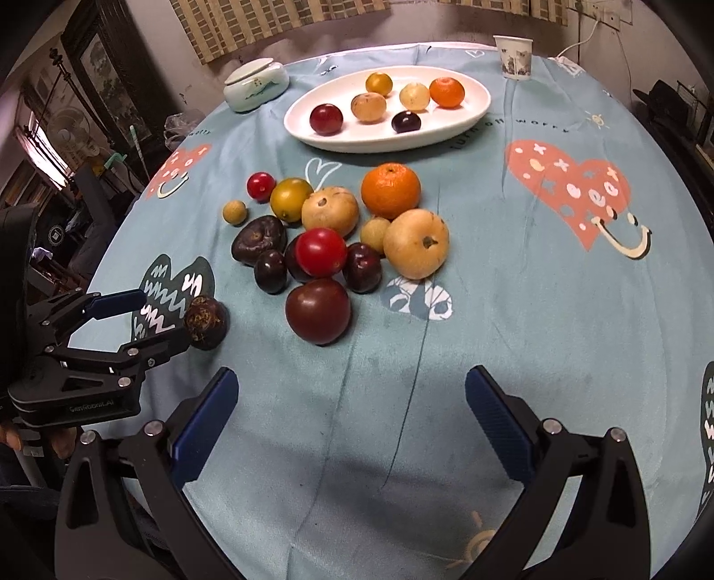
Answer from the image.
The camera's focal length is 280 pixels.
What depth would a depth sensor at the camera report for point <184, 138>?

Approximately 919 millimeters.

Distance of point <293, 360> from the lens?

Approximately 172 millimeters.

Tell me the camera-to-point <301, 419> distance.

Approximately 153 millimeters.

